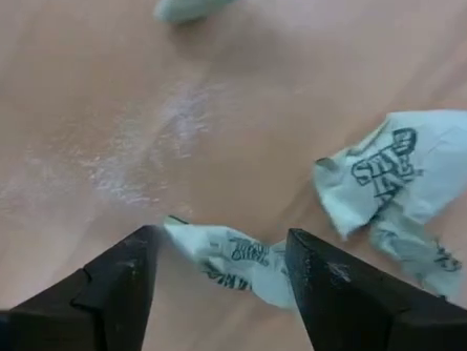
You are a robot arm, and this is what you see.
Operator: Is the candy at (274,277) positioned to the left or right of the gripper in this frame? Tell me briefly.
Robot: For alignment with the candy at (274,277), the direction of travel is right.
